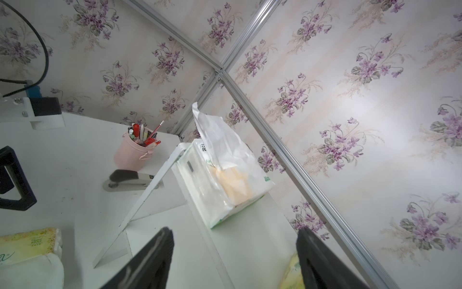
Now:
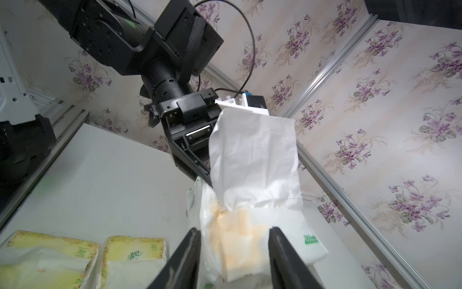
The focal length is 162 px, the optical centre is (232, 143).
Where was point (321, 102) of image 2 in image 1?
[265, 42]
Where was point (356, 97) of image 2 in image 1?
[299, 36]
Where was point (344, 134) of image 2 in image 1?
[285, 80]
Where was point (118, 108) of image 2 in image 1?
out of view
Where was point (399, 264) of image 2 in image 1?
[319, 201]
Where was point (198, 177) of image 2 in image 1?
moved
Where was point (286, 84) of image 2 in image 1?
[226, 17]
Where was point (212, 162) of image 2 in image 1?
moved
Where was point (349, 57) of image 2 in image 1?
out of view
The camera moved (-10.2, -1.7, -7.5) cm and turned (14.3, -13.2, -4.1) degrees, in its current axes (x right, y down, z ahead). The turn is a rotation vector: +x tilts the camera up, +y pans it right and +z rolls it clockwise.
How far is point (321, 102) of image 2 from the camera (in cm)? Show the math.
Match in image 1: (265, 42)
Lens distortion: small, but non-square pixels can throw off triangulation
Depth ~ 73.7 cm
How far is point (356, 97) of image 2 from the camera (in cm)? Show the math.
Match in image 1: (299, 36)
Lens distortion: small, but non-square pixels can throw off triangulation
Depth ~ 63.8 cm
